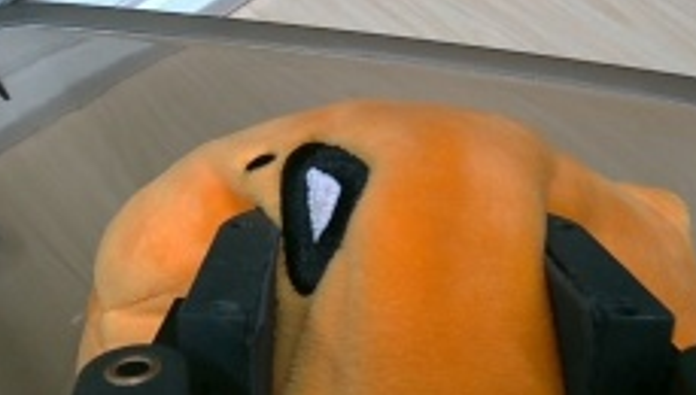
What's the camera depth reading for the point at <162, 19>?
185 mm.
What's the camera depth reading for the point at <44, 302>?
282 mm.
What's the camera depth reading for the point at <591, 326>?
73 mm.
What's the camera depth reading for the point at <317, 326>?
83 mm.
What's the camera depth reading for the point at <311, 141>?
103 mm.
